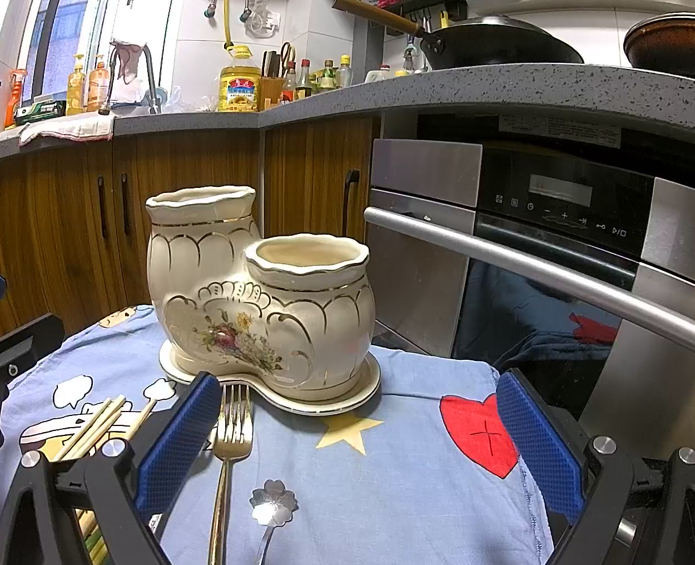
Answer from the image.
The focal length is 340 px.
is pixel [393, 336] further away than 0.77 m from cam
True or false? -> false
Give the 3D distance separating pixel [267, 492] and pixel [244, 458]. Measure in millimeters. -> Looks like 32 mm.
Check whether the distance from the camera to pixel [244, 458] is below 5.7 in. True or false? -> false
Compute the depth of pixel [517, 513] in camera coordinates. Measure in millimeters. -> 152 mm or so.
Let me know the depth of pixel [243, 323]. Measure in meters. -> Its depth is about 0.212 m.
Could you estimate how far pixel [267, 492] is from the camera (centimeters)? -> 17.2 cm from the camera.
